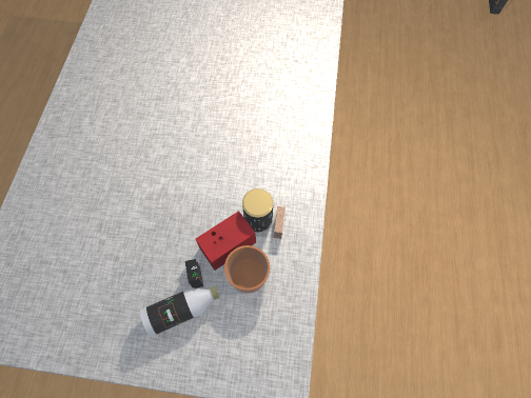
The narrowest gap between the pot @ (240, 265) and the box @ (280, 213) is 6.5cm.
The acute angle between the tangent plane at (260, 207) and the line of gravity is 89 deg.
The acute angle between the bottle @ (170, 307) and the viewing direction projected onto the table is 65 deg.
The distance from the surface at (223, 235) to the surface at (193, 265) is 10.0cm.
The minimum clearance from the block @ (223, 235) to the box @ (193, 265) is 2.4cm.
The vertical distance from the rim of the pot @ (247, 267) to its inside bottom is 6.6cm.
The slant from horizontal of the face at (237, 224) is 0 deg.
